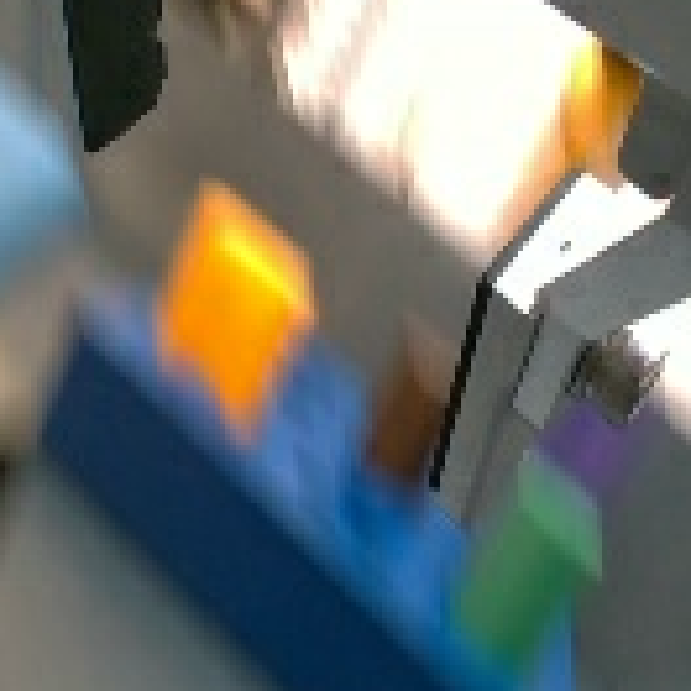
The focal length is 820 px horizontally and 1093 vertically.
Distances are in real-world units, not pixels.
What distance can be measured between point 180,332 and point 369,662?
130mm

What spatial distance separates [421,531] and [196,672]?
5.38 inches

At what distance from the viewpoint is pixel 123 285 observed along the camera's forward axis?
0.583 metres

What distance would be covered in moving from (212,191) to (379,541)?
331 millimetres

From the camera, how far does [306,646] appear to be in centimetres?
30.2

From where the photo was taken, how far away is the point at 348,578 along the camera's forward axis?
0.299 metres

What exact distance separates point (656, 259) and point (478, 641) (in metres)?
0.235

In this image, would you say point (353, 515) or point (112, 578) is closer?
point (112, 578)

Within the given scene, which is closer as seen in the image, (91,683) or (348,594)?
(91,683)

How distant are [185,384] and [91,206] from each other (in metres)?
0.335

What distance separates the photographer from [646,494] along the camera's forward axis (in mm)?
553

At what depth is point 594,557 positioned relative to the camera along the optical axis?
1.036 ft

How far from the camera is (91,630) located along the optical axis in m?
0.266

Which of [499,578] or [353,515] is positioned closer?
[499,578]

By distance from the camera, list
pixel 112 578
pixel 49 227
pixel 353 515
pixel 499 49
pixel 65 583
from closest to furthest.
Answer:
1. pixel 49 227
2. pixel 65 583
3. pixel 112 578
4. pixel 353 515
5. pixel 499 49

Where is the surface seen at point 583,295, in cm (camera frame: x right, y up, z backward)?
(2.9, 0.4, -10.5)

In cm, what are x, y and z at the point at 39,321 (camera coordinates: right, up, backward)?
(-16.9, 1.0, -43.5)

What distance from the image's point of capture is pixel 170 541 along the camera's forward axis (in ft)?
1.032

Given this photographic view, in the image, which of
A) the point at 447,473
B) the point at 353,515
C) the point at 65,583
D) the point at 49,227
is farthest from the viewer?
the point at 353,515

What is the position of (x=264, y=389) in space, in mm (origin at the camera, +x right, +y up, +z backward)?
(-34, -14, -341)

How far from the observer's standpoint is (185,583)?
314 mm

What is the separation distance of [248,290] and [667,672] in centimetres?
35.7

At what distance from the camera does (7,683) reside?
22.3 centimetres
